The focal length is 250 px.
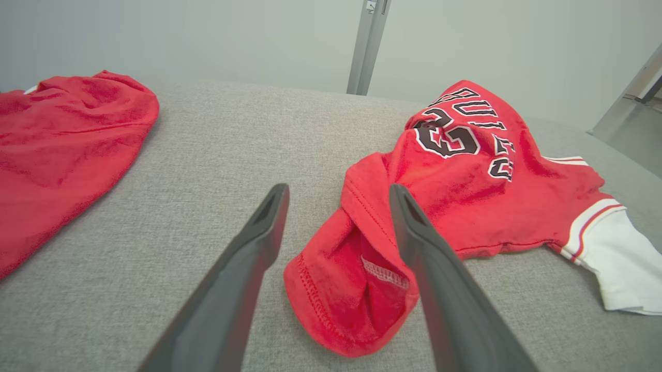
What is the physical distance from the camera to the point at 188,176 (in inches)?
8.74

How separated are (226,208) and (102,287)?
0.089m

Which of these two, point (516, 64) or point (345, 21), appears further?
point (516, 64)

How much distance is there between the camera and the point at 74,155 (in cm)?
19.4

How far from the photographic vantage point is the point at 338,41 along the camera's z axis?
0.669m

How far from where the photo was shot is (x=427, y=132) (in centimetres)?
27.5

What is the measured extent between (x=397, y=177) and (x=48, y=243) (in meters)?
0.263

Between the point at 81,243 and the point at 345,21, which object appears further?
the point at 345,21

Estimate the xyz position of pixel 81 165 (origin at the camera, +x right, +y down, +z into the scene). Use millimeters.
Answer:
(-200, -11, 196)

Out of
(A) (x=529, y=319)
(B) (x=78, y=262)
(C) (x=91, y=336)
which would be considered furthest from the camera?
(A) (x=529, y=319)

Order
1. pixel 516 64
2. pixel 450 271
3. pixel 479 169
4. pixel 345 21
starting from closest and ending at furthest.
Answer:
pixel 450 271, pixel 479 169, pixel 345 21, pixel 516 64

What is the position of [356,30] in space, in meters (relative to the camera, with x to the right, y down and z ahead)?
(0.068, -0.387, 0.657)

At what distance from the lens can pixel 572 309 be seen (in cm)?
19.1

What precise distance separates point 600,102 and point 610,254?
3.501ft

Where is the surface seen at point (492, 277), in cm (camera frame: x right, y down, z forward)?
(12.9, 7.9, 19.8)

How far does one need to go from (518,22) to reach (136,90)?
92.7 centimetres

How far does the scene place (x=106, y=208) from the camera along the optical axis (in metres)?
0.186

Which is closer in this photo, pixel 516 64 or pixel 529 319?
pixel 529 319

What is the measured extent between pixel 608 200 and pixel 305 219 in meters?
0.361

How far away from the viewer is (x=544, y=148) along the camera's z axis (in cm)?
39.0

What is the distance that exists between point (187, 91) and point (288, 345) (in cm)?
34.7

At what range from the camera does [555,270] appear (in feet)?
0.696

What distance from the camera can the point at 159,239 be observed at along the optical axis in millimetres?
177
